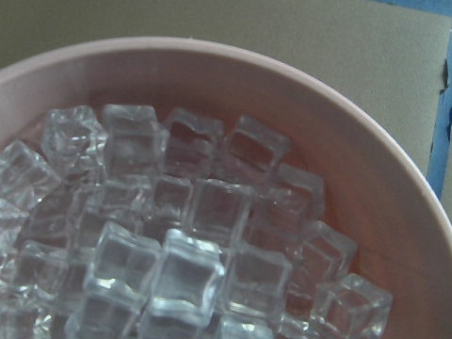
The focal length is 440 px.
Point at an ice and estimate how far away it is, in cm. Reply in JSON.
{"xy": [350, 311], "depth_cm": 16.7}
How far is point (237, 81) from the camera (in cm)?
14.2
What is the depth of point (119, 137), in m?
0.17
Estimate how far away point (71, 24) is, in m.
0.22
